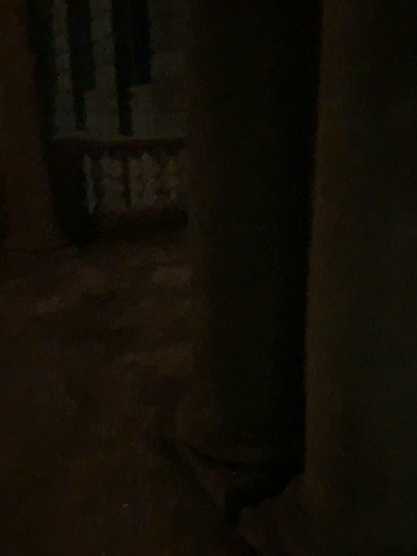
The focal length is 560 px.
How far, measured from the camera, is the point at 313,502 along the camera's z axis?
1485mm

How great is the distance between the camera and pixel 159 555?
67.6 inches

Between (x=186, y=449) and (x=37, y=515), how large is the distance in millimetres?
548

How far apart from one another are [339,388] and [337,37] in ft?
2.53

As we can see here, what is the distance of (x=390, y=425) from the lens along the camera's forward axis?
4.22 feet

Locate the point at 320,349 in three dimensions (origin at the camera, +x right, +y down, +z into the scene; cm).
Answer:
(27, 17, 134)

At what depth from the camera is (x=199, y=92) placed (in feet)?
5.54

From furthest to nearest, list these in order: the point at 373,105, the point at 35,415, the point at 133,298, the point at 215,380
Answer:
the point at 133,298 > the point at 35,415 > the point at 215,380 > the point at 373,105

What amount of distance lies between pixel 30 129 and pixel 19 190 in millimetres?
523

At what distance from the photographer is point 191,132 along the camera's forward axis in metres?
1.76

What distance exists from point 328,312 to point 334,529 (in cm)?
58

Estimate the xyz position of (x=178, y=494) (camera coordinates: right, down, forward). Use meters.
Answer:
(-0.11, 0.77, 1.99)

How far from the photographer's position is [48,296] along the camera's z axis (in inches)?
166

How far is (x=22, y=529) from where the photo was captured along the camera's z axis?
183 centimetres

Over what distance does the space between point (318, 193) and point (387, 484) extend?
2.32 ft

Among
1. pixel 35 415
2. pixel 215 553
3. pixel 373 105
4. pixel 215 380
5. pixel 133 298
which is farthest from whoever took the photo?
pixel 133 298

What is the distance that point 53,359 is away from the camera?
3.11m

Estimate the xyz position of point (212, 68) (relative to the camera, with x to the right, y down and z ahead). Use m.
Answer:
(0.01, -0.61, 1.64)

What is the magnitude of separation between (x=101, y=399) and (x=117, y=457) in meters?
0.50

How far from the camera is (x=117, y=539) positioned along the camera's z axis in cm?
178

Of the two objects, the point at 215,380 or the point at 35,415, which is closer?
the point at 215,380

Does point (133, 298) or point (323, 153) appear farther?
point (133, 298)
